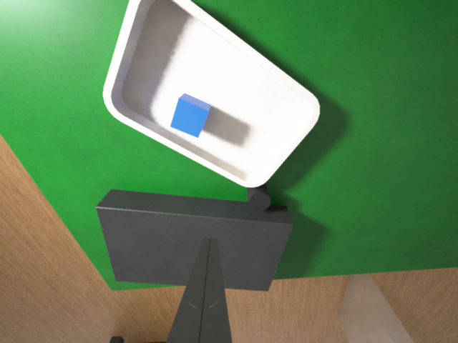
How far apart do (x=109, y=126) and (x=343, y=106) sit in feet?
0.847

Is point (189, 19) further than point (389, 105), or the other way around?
point (389, 105)

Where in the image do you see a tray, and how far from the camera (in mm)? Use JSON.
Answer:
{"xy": [214, 76], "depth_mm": 197}

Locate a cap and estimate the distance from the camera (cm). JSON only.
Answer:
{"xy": [258, 197], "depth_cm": 24.1}

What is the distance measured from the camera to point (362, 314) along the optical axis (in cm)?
135.1

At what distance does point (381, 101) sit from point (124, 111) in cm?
26.7

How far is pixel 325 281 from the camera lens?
4.918 feet

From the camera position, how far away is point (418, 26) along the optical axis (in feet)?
0.588

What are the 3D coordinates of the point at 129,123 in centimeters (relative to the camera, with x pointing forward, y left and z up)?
(19.8, 9.8, 4.7)

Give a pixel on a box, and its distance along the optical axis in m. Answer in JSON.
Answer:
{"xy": [177, 232], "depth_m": 0.255}

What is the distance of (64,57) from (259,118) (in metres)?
0.198

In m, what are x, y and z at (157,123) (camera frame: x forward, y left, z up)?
(0.220, 0.078, 0.052)

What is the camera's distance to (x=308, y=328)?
186.4 centimetres

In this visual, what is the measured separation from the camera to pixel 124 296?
1.589 meters

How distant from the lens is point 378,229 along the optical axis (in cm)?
30.6

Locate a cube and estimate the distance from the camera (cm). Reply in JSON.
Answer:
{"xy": [189, 115], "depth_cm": 18.7}

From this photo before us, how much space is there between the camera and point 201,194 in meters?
0.271

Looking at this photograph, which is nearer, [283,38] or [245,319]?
[283,38]

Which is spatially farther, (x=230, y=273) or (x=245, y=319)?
(x=245, y=319)

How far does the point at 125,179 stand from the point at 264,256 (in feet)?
0.703

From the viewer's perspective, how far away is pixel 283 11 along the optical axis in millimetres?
174
